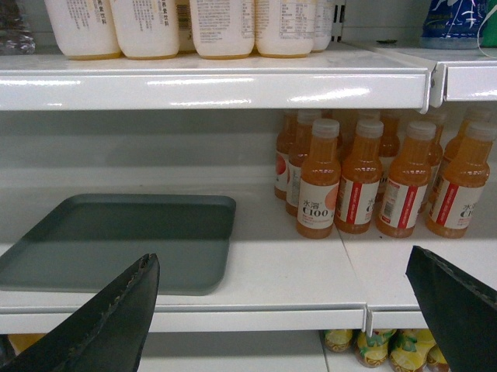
Input: How far ahead of the fingertips is the glossy white shelf board at (345, 77), measured along the gripper's pointing direction?
Output: 8.1 inches
Input: Sideways move to line up with the glossy white shelf board at (345, 77), please.
Output: 2.6 inches right
